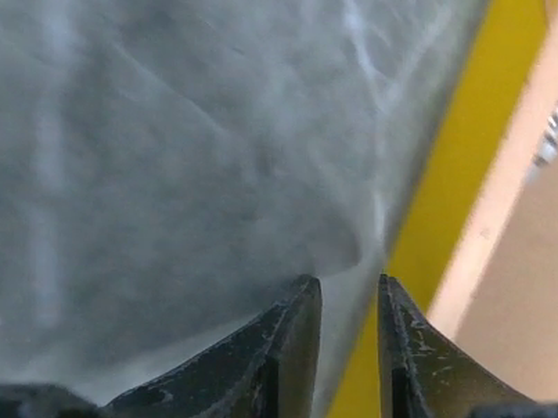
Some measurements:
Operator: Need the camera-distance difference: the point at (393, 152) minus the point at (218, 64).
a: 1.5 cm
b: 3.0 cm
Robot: b
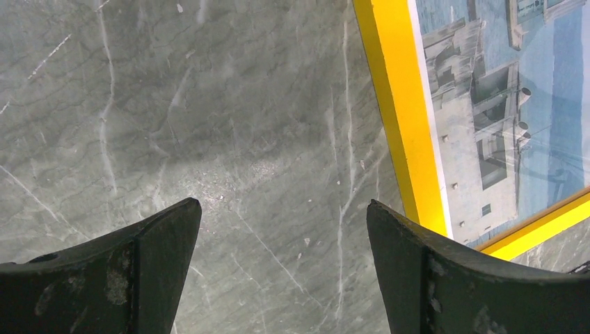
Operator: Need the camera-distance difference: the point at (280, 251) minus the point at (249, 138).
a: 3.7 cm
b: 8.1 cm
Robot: a
